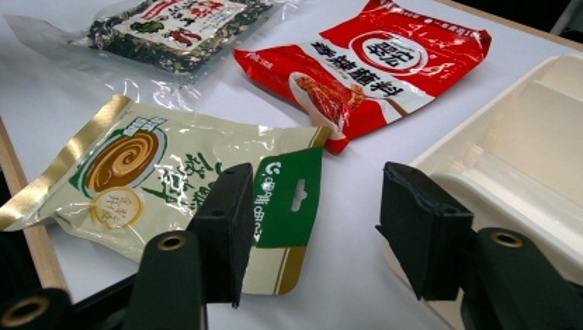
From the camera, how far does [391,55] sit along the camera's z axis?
1.025 ft

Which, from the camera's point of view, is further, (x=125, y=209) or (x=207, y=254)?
(x=125, y=209)

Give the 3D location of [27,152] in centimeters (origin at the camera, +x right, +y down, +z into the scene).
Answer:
(-20.2, -1.0, 23.2)

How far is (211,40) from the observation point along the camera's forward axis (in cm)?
31.7

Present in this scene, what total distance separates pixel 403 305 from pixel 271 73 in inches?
7.83

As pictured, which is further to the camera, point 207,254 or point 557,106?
point 557,106

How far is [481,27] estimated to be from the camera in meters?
0.38

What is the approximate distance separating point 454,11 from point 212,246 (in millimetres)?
465

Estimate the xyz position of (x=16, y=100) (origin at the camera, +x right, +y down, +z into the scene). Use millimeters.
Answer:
(-246, -58, 271)

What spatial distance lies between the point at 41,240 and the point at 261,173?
14.0 cm

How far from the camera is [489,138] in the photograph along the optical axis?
22.1 centimetres

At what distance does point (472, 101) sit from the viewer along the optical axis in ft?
0.90

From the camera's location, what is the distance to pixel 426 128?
0.25 meters

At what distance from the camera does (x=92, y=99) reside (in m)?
0.27

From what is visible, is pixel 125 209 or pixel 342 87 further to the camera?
pixel 342 87

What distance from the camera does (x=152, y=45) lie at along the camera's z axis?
1.002 ft

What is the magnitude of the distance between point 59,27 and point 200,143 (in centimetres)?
27.3

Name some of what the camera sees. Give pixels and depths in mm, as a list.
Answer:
- red packet [374,62]: 306 mm
- white compartment tray [528,156]: 209 mm
